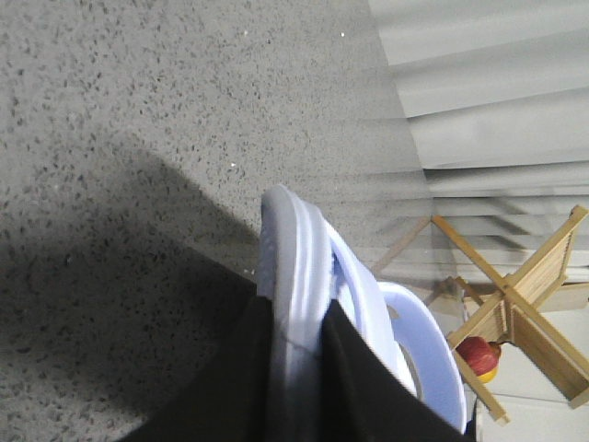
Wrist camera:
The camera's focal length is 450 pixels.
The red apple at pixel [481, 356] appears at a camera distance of 833 millimeters.
